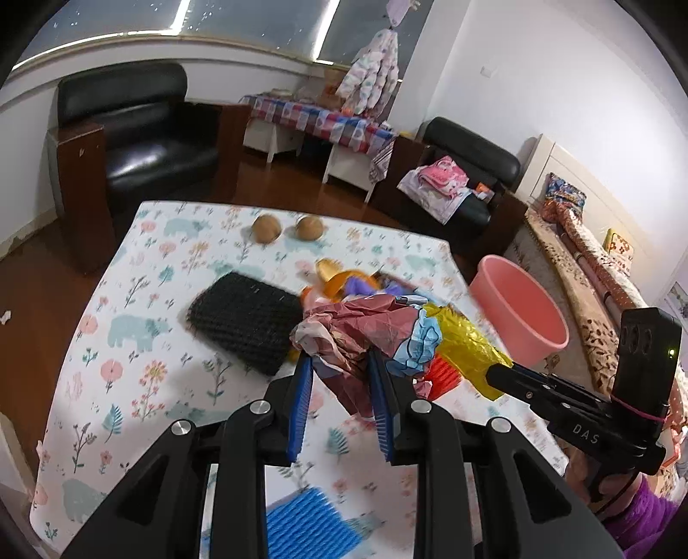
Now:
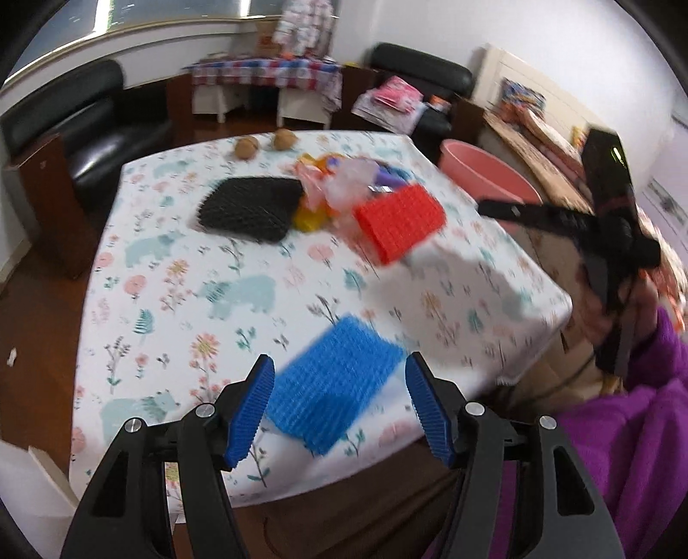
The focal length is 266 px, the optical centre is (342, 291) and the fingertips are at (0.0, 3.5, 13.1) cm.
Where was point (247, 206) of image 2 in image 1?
[240, 325]
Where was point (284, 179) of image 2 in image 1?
[290, 295]
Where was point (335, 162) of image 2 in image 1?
[352, 285]
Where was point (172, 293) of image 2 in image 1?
[144, 400]
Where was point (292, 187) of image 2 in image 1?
[296, 308]
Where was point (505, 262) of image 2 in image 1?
[511, 419]
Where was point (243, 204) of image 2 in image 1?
[237, 321]
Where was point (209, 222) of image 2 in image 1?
[198, 328]
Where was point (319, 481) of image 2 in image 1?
out of view
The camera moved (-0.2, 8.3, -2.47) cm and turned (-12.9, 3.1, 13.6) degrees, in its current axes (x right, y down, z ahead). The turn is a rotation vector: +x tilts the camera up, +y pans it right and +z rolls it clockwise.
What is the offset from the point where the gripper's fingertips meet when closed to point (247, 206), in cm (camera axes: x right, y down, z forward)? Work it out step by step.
Same point in image 1: (240, 325)
Lens distortion: too large to triangulate
Depth ≈ 23.6 cm
Right of the camera ≈ -9.1 cm
Down from the camera ≈ -8.2 cm
Offset = (right, down, depth) - fingertips = (-9.1, -8.2, 23.6) - (0.0, 3.5, 13.1) = (-9.1, -11.7, 10.5) cm
Is that point where the fingertips would close? no
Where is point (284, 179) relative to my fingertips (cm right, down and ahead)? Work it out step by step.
Same point in image 1: (290, 295)
Lens distortion: too large to triangulate
Depth ≈ 26.5 cm
Right of the camera ≈ -6.2 cm
Down from the camera ≈ -12.1 cm
Offset = (right, down, depth) - fingertips = (-6.2, -12.1, 26.5) - (0.0, 3.5, 13.1) = (-6.2, -15.6, 13.4) cm
Is that point where the fingertips would close? no
